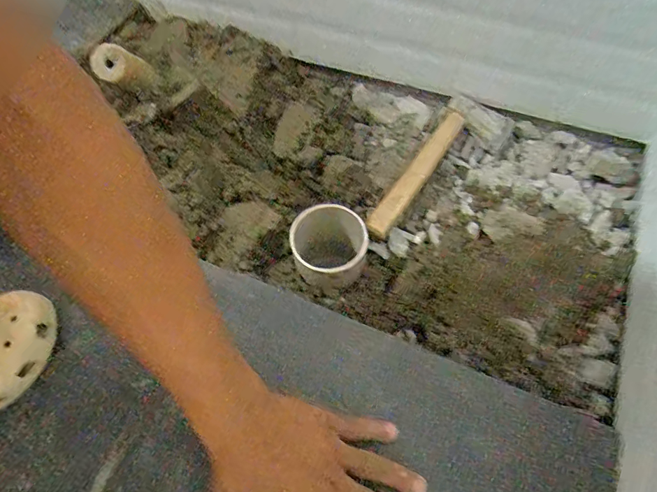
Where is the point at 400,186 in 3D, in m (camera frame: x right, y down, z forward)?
(0.100, -0.082, 0.588)

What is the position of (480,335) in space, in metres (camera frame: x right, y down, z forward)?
(0.173, 0.101, 0.483)

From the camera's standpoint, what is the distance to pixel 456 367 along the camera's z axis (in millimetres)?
407

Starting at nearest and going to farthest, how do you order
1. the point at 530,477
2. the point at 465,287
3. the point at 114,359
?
the point at 530,477, the point at 114,359, the point at 465,287

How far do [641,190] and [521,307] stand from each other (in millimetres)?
261

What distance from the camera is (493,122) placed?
61.0 centimetres

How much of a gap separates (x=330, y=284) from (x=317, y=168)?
0.181 metres

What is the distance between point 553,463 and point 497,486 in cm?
5.6

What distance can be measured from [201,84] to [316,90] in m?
0.168

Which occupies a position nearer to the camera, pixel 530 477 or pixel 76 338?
pixel 530 477

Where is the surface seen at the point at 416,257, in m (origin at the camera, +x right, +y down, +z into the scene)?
(0.115, 0.015, 0.552)

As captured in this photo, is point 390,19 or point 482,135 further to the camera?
point 482,135

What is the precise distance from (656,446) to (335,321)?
29.0 cm

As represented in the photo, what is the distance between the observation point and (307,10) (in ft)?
1.918

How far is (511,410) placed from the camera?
0.396 m

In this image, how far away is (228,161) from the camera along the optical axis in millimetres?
556

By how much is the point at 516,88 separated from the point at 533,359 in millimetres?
426

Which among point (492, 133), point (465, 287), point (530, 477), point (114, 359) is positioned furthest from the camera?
point (492, 133)

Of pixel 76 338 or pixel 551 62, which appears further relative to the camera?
pixel 551 62

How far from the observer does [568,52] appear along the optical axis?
53.5cm

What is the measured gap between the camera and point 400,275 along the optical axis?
1.733ft

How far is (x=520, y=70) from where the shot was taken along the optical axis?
0.621 m

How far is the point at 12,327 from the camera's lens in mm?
400
